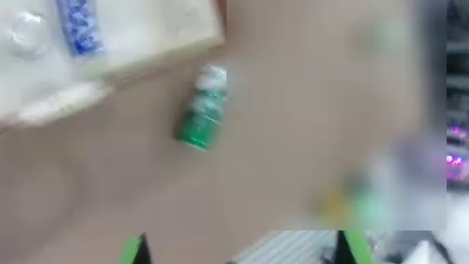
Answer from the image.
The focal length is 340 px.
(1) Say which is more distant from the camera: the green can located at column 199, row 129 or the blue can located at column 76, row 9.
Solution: Comparing the green can located at column 199, row 129 with the blue can located at column 76, row 9, the object at greater depth is the green can.
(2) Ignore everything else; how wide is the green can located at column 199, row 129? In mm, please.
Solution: To grasp the green can located at column 199, row 129, the gripper must open about 53 mm.
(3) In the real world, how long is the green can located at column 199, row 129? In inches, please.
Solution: End to end, the green can located at column 199, row 129 spans about 5.1 in.
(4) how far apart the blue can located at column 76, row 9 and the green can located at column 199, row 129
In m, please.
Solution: The actual distance between the blue can located at column 76, row 9 and the green can located at column 199, row 129 is close to 0.254 m.
